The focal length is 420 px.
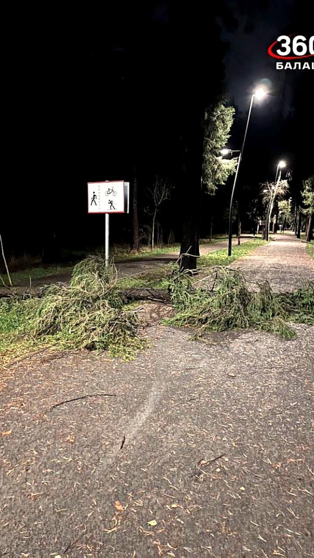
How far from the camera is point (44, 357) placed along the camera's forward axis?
557 centimetres

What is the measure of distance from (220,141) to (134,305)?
58.3ft

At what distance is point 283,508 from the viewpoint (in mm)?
2625

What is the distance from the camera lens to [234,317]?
7.32 meters

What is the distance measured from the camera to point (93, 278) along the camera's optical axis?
732cm

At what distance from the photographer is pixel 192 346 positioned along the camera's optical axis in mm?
6262

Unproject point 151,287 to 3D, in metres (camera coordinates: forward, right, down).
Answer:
(10.25, -0.14, 0.20)

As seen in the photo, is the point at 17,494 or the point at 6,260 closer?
the point at 17,494

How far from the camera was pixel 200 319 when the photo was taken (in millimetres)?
7387

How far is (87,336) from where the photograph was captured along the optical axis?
609cm

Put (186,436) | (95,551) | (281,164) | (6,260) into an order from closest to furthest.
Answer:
(95,551), (186,436), (6,260), (281,164)

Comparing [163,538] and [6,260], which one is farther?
[6,260]

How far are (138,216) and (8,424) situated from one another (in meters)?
22.5

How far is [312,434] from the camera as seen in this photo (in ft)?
11.7

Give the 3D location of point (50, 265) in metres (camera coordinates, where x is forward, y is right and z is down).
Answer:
(17.20, -4.34, -0.54)

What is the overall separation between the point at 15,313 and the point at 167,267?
334 cm

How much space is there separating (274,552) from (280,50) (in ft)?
64.6

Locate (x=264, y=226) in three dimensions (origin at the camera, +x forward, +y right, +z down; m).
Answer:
(46.88, 12.03, -5.90)

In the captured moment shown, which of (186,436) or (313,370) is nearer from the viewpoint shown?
(186,436)

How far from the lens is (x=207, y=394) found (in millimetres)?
4391

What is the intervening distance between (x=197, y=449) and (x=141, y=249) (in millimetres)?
22296

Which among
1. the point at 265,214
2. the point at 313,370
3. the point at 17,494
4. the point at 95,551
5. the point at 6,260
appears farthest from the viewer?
the point at 265,214

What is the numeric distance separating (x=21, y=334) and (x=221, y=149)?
20.7 metres
